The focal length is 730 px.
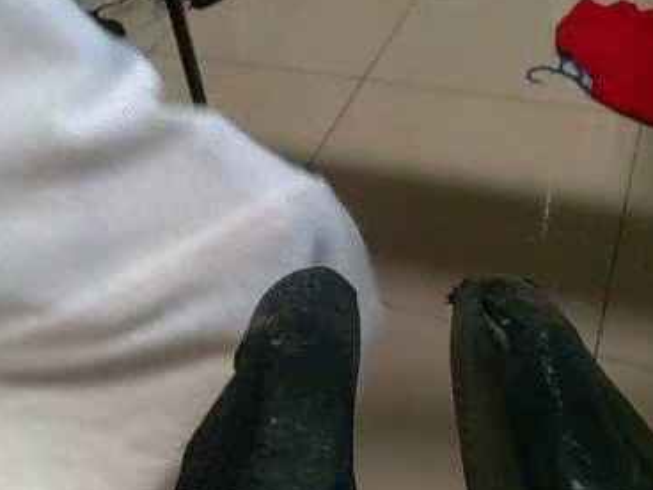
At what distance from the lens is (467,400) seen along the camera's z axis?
3.43 inches

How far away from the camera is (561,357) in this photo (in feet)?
0.223

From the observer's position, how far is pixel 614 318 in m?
0.963

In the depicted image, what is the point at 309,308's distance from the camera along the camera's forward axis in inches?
3.11

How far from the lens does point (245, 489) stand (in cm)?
5.7

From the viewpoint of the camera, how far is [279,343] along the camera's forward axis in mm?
72
